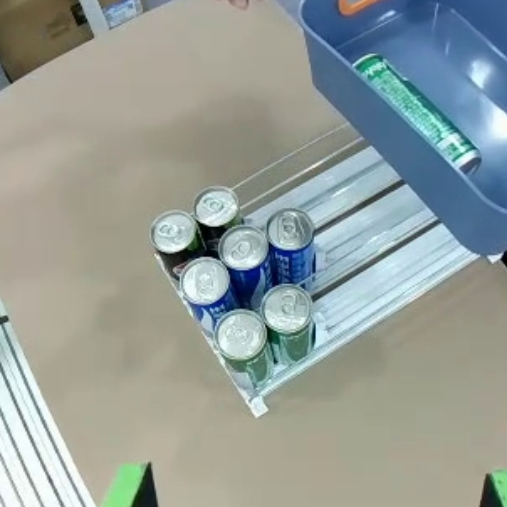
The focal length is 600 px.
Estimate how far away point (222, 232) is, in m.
0.665
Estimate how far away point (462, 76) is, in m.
0.561
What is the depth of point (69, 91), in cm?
87.7
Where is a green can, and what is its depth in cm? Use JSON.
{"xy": [400, 93], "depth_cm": 49.6}
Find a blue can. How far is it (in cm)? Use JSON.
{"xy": [292, 230], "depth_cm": 62.8}
